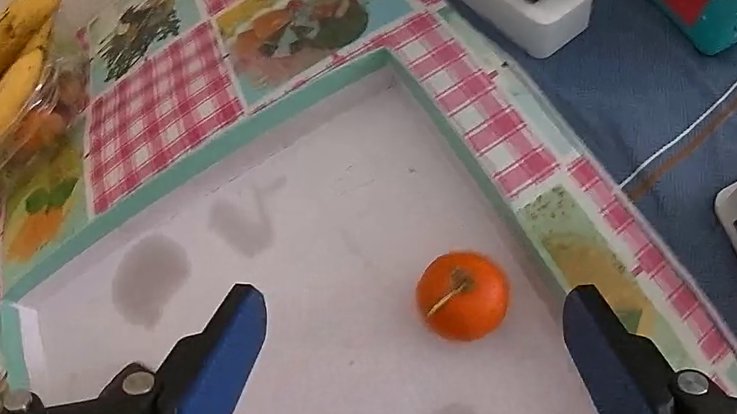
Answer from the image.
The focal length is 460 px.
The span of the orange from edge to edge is 3.7 cm.
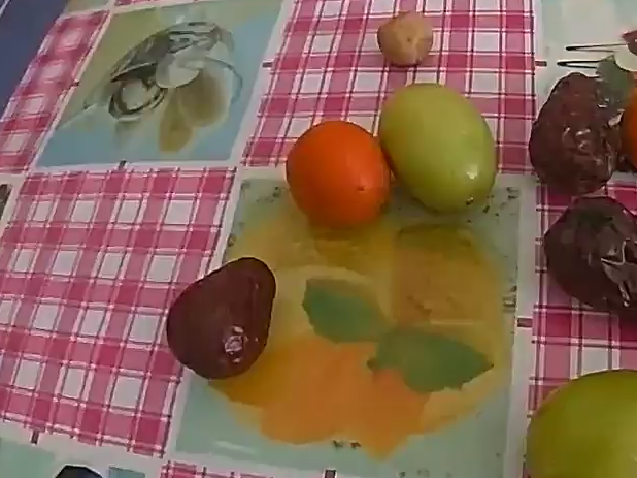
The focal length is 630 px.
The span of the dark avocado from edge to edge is 4.2 cm.
